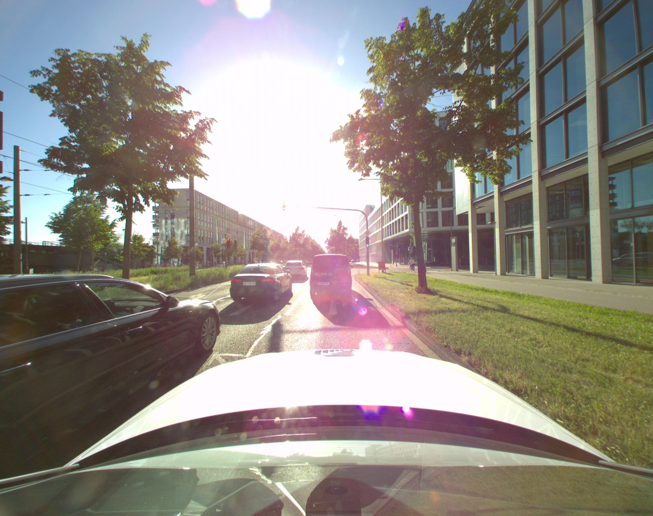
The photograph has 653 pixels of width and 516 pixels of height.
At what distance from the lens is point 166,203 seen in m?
11.8

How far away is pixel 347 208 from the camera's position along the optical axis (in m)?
20.2

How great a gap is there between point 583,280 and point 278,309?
19.3 m

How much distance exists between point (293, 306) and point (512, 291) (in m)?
9.79

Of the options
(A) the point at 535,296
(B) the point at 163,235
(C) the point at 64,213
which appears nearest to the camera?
(A) the point at 535,296

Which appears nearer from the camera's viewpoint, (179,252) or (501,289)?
(501,289)

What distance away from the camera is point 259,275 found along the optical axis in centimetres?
839

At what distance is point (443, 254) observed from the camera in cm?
4878

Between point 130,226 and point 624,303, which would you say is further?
point 130,226

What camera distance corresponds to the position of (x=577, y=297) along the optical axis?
9.37 metres

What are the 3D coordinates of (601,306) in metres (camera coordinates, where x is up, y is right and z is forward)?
(-1.53, 8.32, 7.53)

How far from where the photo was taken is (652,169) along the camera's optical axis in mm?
13728

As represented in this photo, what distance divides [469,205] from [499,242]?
601 centimetres

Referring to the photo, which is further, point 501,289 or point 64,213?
point 64,213

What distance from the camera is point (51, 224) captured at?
96.4 ft

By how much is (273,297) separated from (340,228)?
5701 centimetres

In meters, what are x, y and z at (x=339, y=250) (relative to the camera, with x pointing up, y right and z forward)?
(1.68, 2.34, 66.09)

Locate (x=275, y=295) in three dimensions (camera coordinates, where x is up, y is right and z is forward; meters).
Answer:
(-1.37, -1.97, 8.72)

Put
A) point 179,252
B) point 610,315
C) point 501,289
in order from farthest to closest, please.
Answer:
1. point 179,252
2. point 501,289
3. point 610,315

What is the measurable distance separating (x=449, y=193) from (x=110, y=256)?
292 feet

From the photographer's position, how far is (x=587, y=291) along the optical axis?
10.8 metres

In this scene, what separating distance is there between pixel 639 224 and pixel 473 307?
47.4 ft

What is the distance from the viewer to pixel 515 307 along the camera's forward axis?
690 cm
